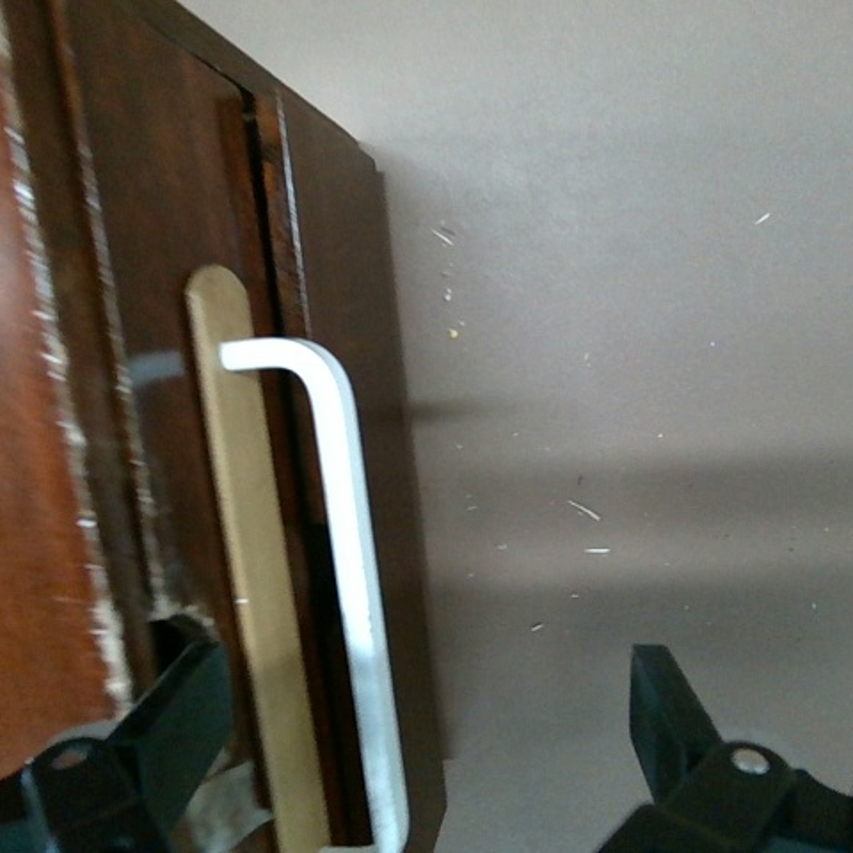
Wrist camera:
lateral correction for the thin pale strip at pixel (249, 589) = left
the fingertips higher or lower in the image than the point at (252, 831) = higher
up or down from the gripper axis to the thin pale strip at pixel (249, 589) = up
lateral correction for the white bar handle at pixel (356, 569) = left
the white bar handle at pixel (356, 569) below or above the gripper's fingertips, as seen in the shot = above
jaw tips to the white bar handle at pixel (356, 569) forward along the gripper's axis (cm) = 2.4
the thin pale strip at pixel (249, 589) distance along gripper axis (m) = 0.013
